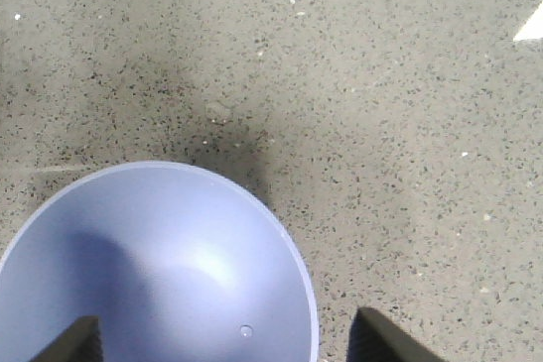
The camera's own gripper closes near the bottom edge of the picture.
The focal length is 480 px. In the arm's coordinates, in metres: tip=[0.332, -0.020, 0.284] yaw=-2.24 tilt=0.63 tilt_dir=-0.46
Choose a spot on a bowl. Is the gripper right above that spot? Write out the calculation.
Bowl: at (162, 250)
Where the gripper would land: (271, 344)
Offset right in the picture ≈ -0.061 m
Offset up in the picture ≈ 0.053 m
Picture right, in the arm's axes = (cos(yaw), sin(yaw)) = (cos(-2.24), sin(-2.24)) = (-0.620, -0.784)
Picture up, in the arm's axes = (-sin(yaw), cos(yaw)) = (0.784, -0.620)
Move = offset right × picture right + offset up × picture up = -0.061 × (-0.620, -0.784) + 0.053 × (0.784, -0.620) = (0.079, 0.015) m
Target = tip + move = (0.332, -0.020) + (0.079, 0.015) = (0.411, -0.005) m
Length of the move = √(0.079² + 0.015²) = 0.080 m
Lined up (within 0.02 m)? 0.080 ≥ 0.02, so no
